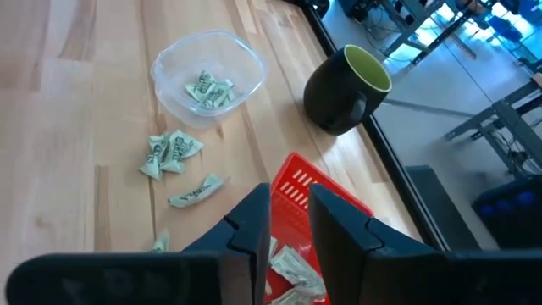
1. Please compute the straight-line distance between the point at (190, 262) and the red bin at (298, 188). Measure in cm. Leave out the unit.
27.5
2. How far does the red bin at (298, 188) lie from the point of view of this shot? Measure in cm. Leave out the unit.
30.5
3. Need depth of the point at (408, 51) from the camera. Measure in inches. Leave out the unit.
135.1
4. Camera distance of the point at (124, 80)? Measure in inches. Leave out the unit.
12.0
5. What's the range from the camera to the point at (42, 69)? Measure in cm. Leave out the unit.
26.7
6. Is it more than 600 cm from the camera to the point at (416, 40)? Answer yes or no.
no
